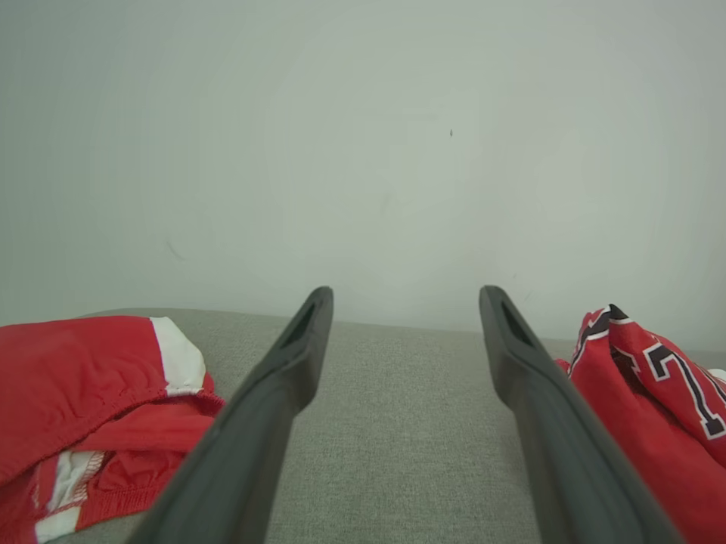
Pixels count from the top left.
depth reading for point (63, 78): 48.6 cm
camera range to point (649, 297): 57.5 cm
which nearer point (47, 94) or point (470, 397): point (470, 397)
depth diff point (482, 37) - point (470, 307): -11.9 cm
